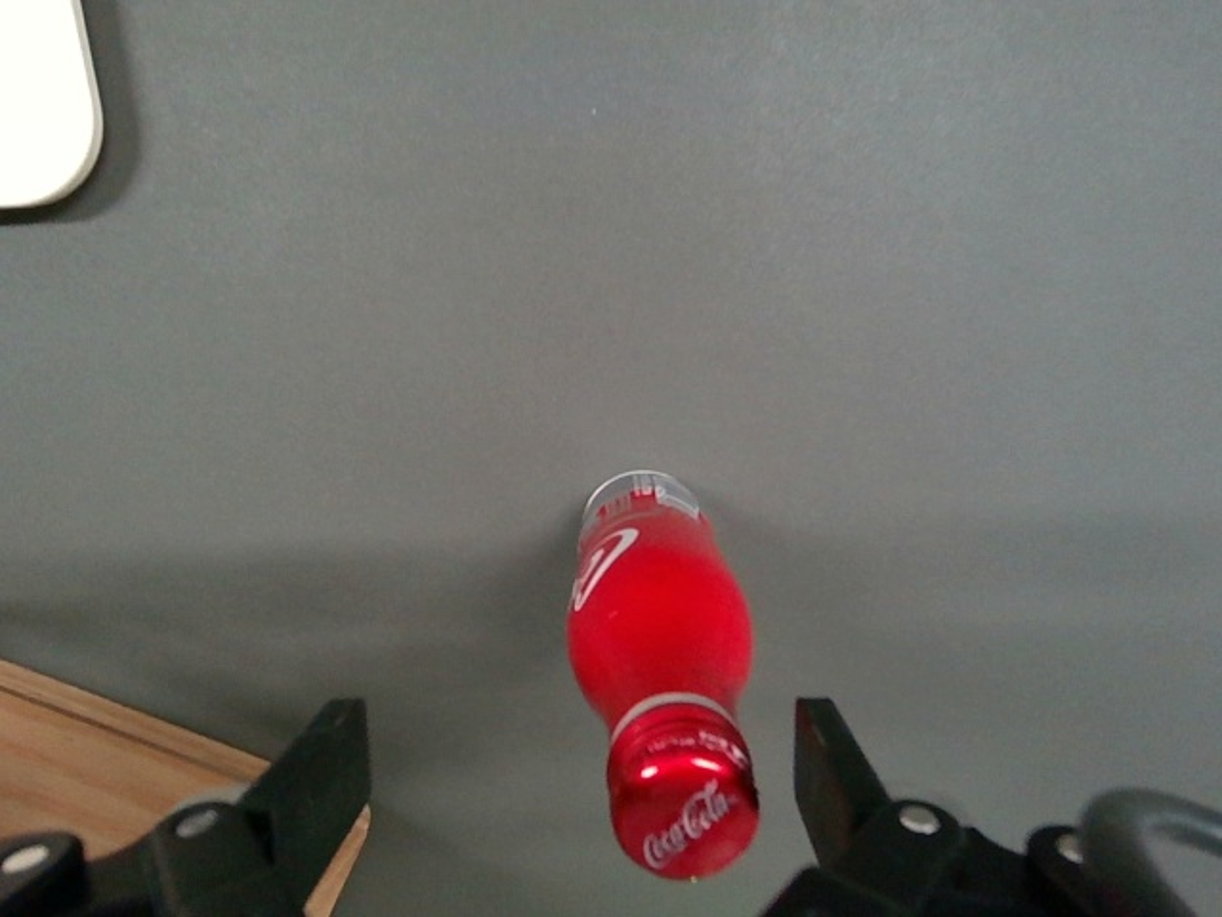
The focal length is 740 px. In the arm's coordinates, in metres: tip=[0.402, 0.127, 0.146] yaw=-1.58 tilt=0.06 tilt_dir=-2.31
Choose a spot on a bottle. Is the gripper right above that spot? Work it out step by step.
Bottle: at (663, 650)
Spot straight below the gripper: (576, 652)
Offset right in the picture ≈ 0.021 m
Offset up in the picture ≈ 0.006 m
Picture right, in the arm's axes = (cos(yaw), sin(yaw)) = (cos(-1.58), sin(-1.58)) = (-0.009, -1.000)
Picture up, in the arm's axes = (-sin(yaw), cos(yaw)) = (1.000, -0.009)
Move = offset right · picture right + offset up · picture up = 0.021 · (-0.009, -1.000) + 0.006 · (1.000, -0.009) = (0.006, -0.021) m
New position = tip + move = (0.402, 0.127) + (0.006, -0.021) = (0.408, 0.106) m
Length of the move = √(0.006² + (-0.021)²) = 0.022 m
Lined up (within 0.02 m)? 0.022 ≥ 0.02, so no
